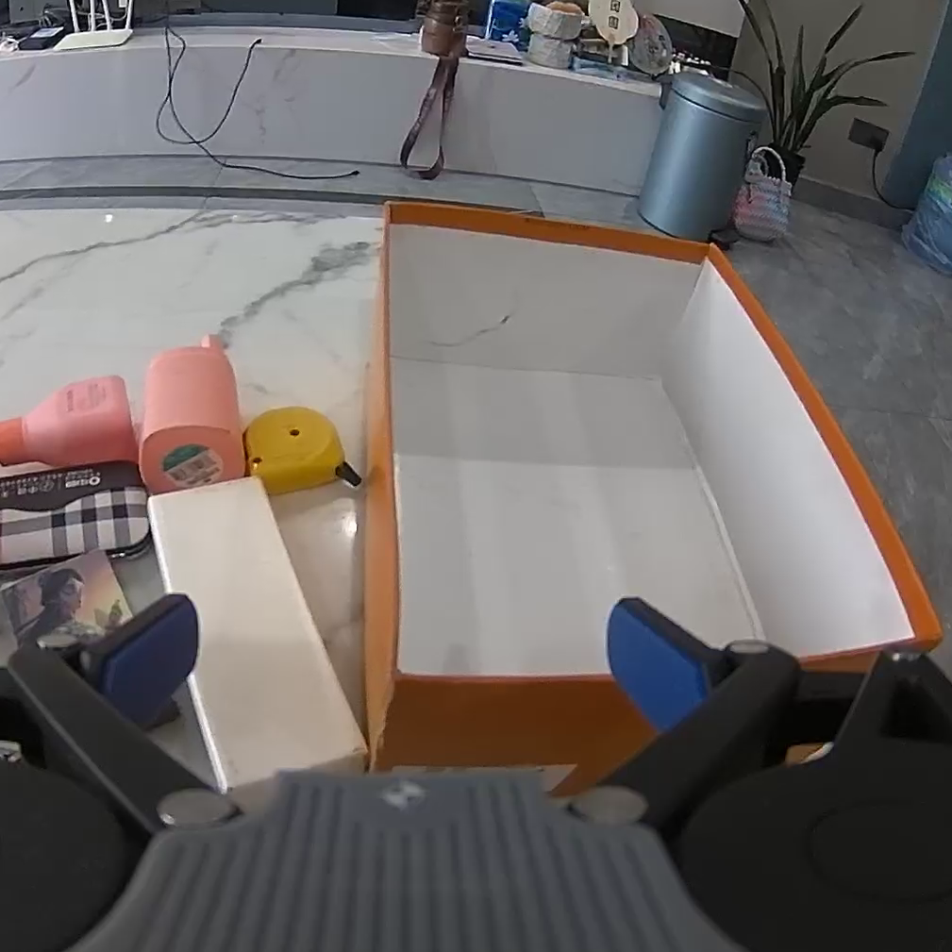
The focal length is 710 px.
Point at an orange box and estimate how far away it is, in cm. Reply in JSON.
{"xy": [595, 425], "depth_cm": 45.6}
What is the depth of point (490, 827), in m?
0.05
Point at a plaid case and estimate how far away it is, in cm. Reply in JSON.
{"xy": [35, 519], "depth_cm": 32.2}
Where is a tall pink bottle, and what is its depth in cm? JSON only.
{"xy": [192, 417], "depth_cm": 34.5}
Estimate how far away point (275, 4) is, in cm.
169.1
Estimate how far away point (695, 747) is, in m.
0.07
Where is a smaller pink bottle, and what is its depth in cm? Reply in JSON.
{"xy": [82, 425], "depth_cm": 35.3}
